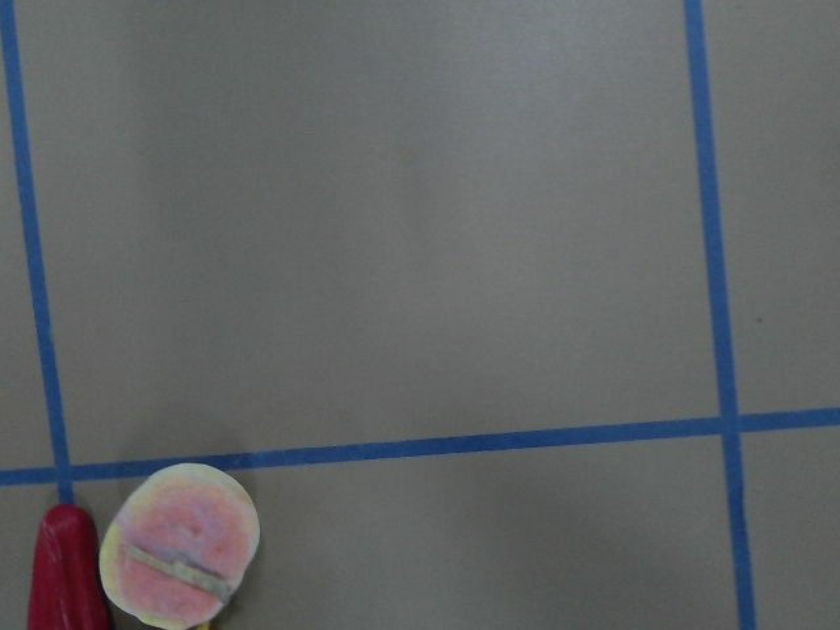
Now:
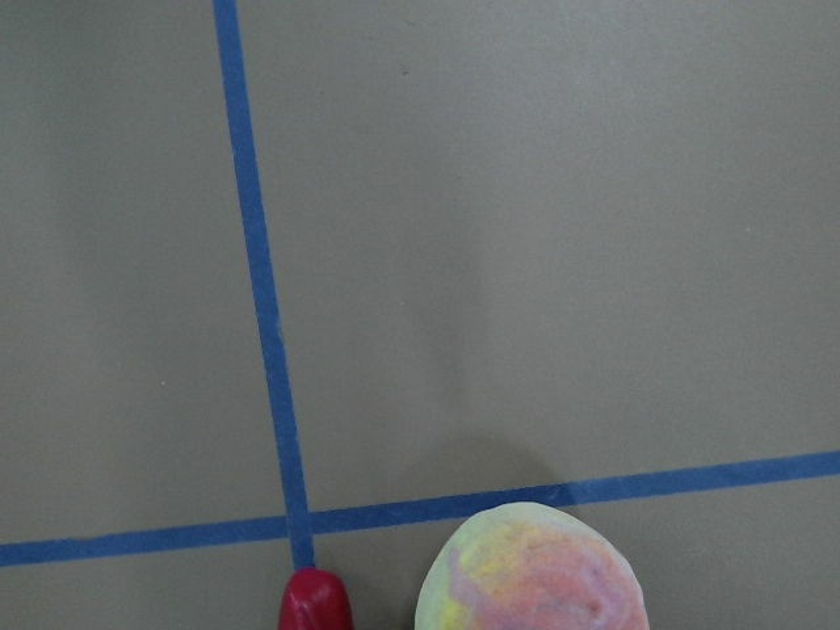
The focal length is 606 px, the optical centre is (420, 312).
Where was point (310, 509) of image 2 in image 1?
[71, 463]
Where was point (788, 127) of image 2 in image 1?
[406, 207]
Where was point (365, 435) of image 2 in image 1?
[109, 413]
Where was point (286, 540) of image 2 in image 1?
[54, 484]
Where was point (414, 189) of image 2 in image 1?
[146, 239]
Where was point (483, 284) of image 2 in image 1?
[193, 309]
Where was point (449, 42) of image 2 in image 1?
[173, 134]
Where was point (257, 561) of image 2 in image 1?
[34, 498]
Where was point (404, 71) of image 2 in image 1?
[141, 154]
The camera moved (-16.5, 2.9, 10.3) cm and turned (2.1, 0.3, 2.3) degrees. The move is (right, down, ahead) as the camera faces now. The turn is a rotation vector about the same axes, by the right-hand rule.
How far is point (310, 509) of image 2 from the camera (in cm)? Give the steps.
In image 1: (71, 463)
Lens distortion: small
Corrected for the turn = (71, 463) rotated by (-2.1, -0.3, -2.3) degrees = (70, 502)
Parallax in x = 70 - 310 = -240 px
Pixels from centre = 70 - 420 = -350 px
Depth = (focal length × move right - pixels from centre × move ahead) / parallax = (606 × (-16.5) - (-350) × 10.3) / (-240) = (-9999 - (-3605)) / (-240) = -6394 / (-240) = 26.6 cm
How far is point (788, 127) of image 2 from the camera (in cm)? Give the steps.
In image 1: (406, 207)
Lens distortion: small
Corrected for the turn = (406, 207) rotated by (-2.1, -0.3, -2.3) degrees = (399, 230)
Parallax in x = 399 - 788 = -389 px
Pixels from centre = 399 - 420 = -21 px
Depth = (focal length × move right - pixels from centre × move ahead) / parallax = (606 × (-16.5) - (-21) × 10.3) / (-389) = (-9999 - (-216.3)) / (-389) = -9782.7 / (-389) = 25.1 cm
